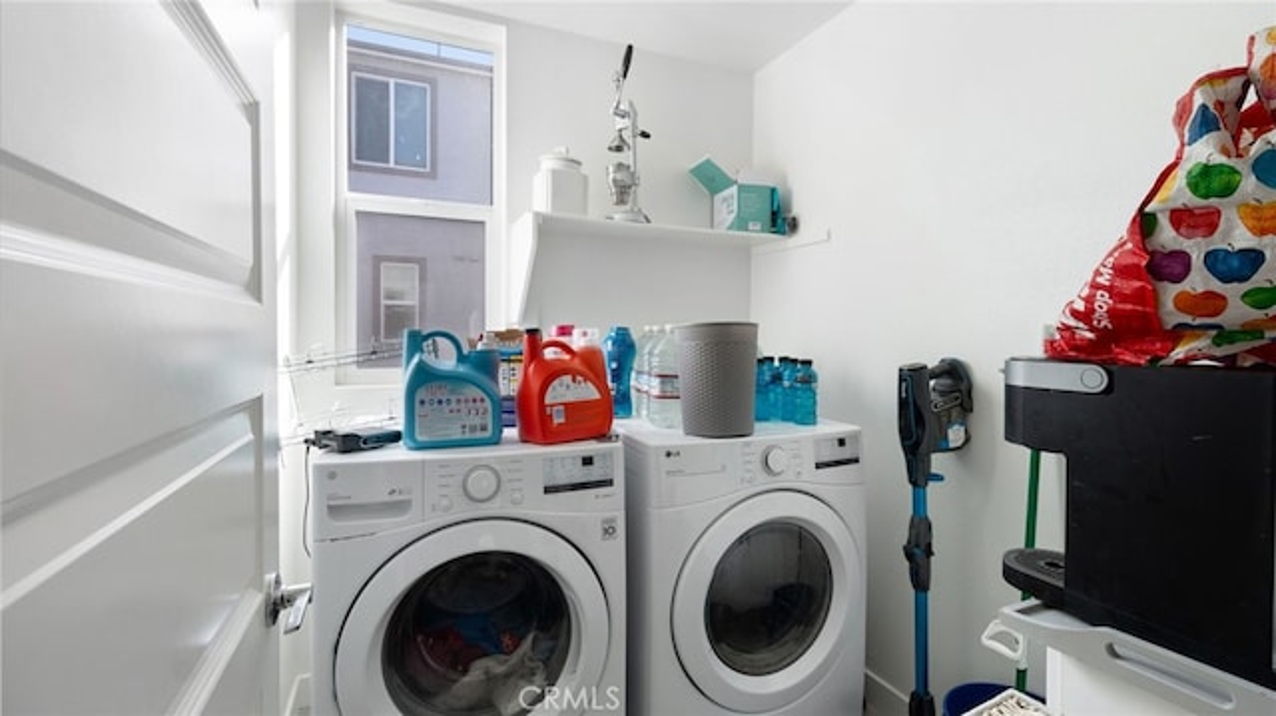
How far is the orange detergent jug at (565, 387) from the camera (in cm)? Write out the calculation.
Edges: (536, 328), (536, 444)
Actual size ~ 29.9 cm
Apparent size = 444 - 328 = 116 px
Focal length ~ 540 px
Distance from the camera = focal length * actual size / apparent size = 540 * 29.9 / 116 = 139.2 cm
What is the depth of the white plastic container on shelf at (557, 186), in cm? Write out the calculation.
Edges: (560, 148), (560, 215)
Actual size ~ 25.2 cm
Apparent size = 215 - 148 = 67 px
Distance from the camera = focal length * actual size / apparent size = 540 * 25.2 / 67 = 203.1 cm
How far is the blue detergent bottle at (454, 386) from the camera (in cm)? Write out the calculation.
Edges: (445, 330), (445, 449)
Actual size ~ 28.5 cm
Apparent size = 449 - 330 = 119 px
Distance from the camera = focal length * actual size / apparent size = 540 * 28.5 / 119 = 129.3 cm
